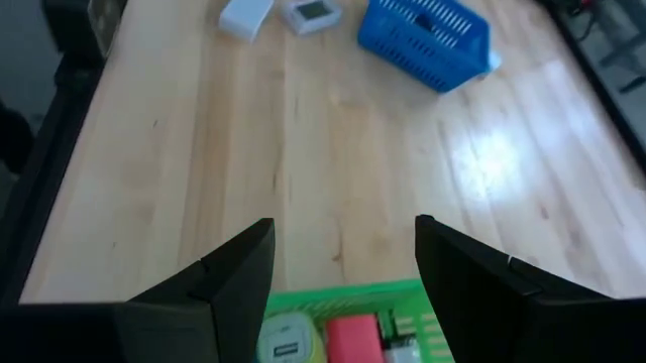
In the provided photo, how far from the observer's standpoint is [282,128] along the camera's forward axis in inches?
11.17

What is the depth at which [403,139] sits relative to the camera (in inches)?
13.25

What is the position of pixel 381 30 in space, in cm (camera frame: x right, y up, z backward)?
(6.4, 16.0, -35.4)

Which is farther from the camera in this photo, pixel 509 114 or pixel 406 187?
pixel 509 114

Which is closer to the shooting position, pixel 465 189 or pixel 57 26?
pixel 57 26

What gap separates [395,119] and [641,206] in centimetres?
41.2

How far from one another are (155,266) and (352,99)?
0.23 metres

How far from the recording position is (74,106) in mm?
224

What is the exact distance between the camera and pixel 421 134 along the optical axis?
35.1 centimetres

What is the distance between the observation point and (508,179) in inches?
14.72

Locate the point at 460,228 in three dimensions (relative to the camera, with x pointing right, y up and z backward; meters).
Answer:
(0.133, -0.048, -0.313)

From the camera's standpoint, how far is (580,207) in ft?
1.34

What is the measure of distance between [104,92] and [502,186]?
15.30 inches

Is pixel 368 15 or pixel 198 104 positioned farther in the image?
pixel 368 15

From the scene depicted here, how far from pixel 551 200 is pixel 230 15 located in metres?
0.41

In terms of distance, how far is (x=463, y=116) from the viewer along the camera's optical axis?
39.7 cm

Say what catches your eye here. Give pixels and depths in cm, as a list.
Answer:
- yellow-green block (288, 341): 16.2 cm
- green tray (343, 300): 18.4 cm
- red block (352, 333): 19.0 cm

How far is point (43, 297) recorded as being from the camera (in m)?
0.17
